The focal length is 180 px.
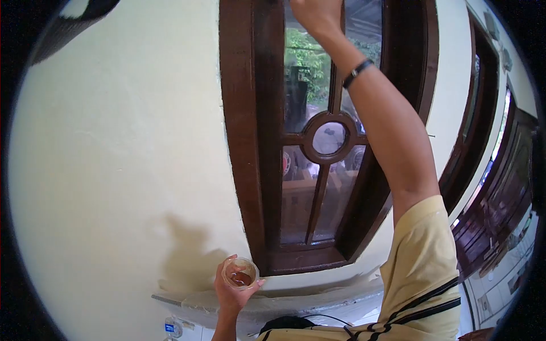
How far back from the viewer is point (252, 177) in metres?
0.382

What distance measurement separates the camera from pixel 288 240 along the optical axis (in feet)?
4.540

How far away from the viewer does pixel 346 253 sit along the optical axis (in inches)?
27.39

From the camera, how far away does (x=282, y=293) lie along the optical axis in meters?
0.826

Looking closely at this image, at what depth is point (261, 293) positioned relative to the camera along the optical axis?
2.967 ft

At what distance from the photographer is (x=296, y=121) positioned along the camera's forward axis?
42.9 centimetres

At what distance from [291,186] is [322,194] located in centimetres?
66.5

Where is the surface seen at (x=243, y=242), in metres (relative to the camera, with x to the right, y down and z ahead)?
(-0.106, 0.230, 0.521)

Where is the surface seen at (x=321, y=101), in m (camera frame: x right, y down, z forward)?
(0.113, -0.173, 0.406)

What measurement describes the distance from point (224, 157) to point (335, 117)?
29.1cm

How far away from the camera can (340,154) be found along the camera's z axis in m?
0.483

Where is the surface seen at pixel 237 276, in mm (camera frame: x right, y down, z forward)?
(-97, 262, 369)

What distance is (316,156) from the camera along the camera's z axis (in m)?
0.481

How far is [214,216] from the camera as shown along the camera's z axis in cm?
43.3
